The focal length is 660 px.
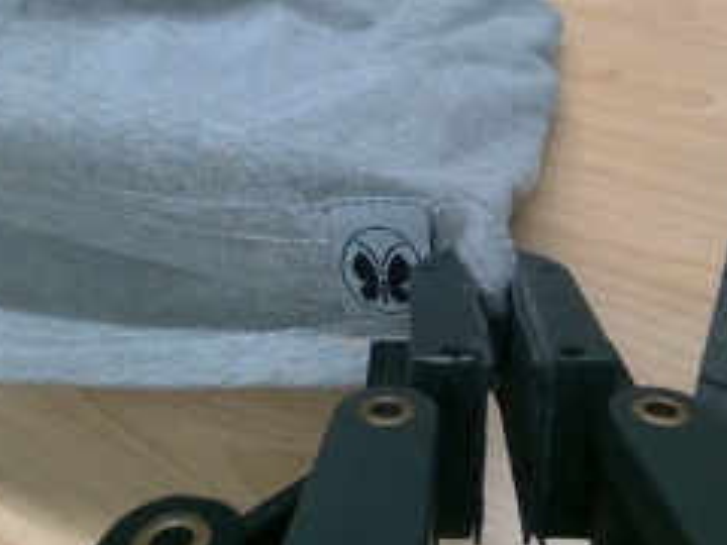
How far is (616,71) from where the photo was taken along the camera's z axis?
0.293m

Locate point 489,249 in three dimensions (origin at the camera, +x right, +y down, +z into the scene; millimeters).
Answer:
(21, -4, 108)

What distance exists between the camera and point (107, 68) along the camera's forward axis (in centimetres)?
29.4

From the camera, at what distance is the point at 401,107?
0.809 ft

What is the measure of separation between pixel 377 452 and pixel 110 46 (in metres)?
0.288

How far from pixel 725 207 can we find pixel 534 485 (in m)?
0.205

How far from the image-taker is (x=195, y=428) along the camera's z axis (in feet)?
0.691

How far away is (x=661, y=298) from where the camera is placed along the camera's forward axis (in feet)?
0.717

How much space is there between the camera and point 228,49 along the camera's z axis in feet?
0.961

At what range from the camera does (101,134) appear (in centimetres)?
18.3

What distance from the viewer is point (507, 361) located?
9.9 cm

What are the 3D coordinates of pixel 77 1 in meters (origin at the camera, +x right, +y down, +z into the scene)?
(-0.131, -0.126, 0.315)

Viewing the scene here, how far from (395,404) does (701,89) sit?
0.272m

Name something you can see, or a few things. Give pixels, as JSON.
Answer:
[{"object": "small grey label", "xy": [383, 264]}]

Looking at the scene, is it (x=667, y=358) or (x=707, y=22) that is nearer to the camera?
(x=667, y=358)

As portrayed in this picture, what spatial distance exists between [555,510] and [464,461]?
13mm

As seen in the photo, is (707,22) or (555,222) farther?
(707,22)

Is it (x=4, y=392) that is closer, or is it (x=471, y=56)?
(x=4, y=392)
